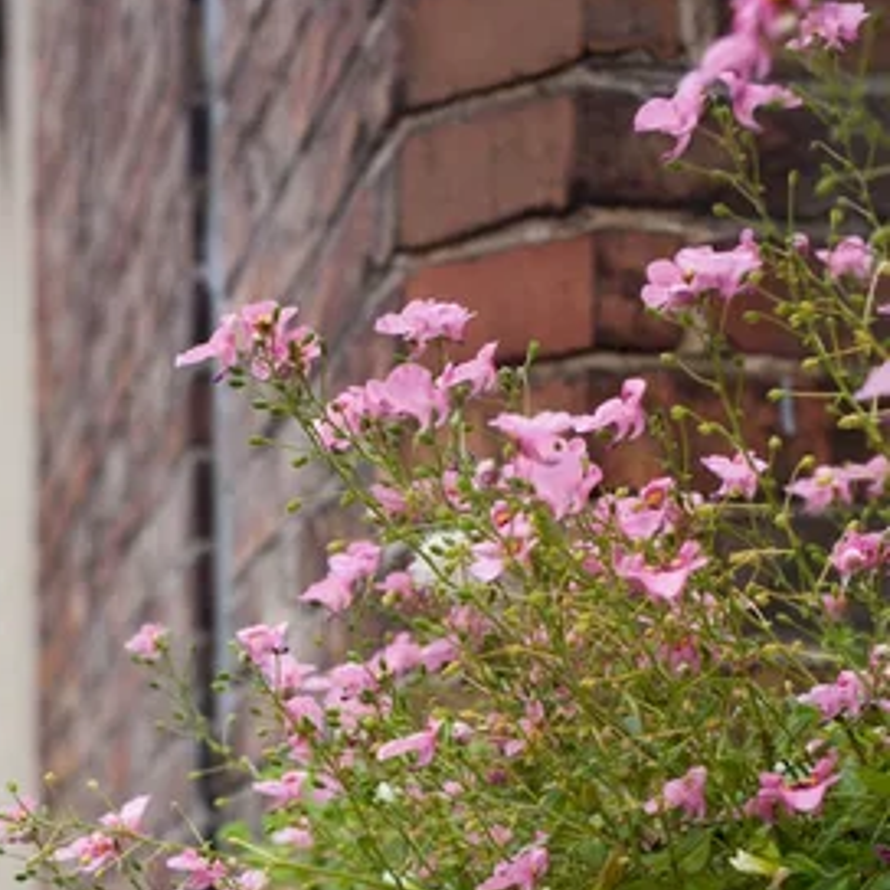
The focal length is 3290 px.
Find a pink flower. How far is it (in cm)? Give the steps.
Pixel: (260, 341)
Edge pixels: (178, 358), (319, 338)
Size in the image = √((319 − 178)² + (358 − 338)²) = 142 px
Actual size ≈ 3.6 cm
Distance = focal length × actual size ÷ size in the image = 3290 × 3.6 ÷ 142 = 83.4 cm
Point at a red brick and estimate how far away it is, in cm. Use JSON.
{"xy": [534, 21], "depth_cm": 99.7}
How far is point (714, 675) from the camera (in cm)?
79.6
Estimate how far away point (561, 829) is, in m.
0.81
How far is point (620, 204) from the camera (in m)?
0.99
